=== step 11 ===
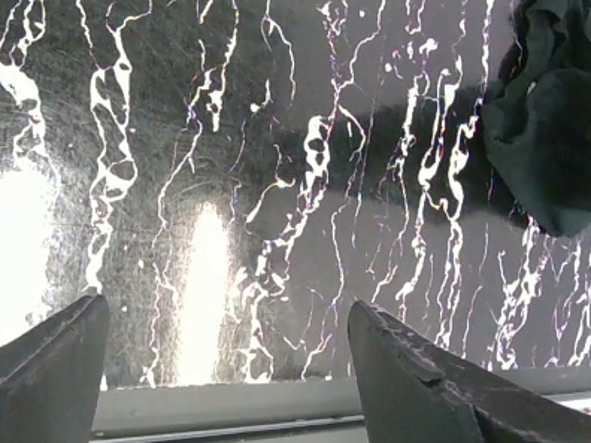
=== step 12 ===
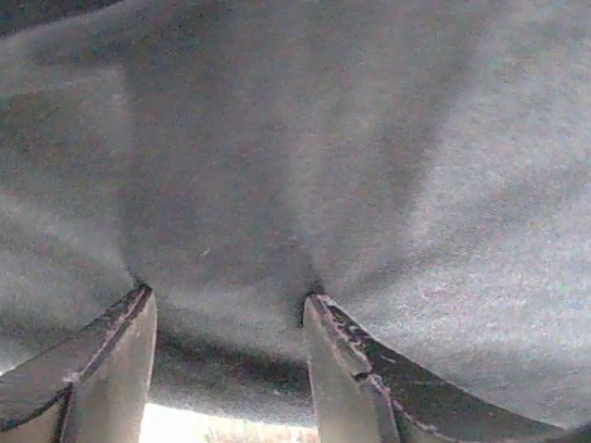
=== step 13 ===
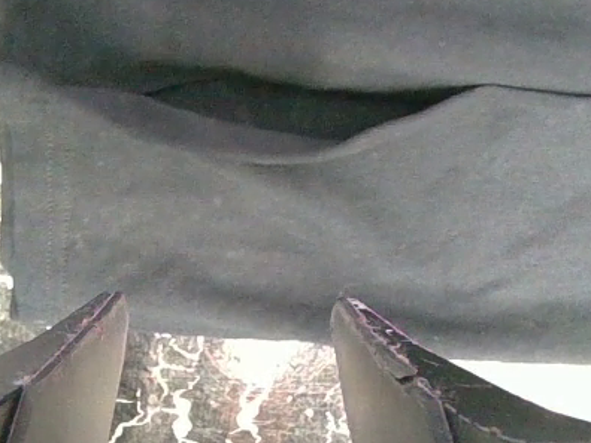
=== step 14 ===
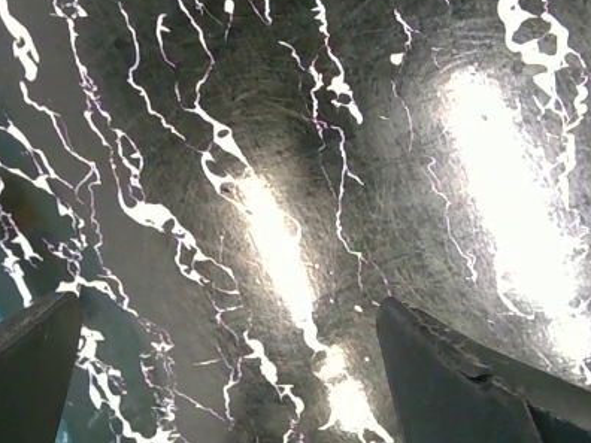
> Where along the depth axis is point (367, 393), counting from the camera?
335 millimeters.
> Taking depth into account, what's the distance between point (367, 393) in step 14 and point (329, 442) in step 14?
Straight line: 40 millimeters.
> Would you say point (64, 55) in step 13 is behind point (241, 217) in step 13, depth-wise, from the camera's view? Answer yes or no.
no
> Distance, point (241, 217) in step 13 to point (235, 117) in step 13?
I'd say 41 millimeters.
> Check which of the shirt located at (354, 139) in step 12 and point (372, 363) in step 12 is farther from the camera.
I think the shirt located at (354, 139) in step 12.
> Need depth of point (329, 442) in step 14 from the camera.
344 millimeters or so.
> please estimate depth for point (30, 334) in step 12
Close to 164 millimeters.
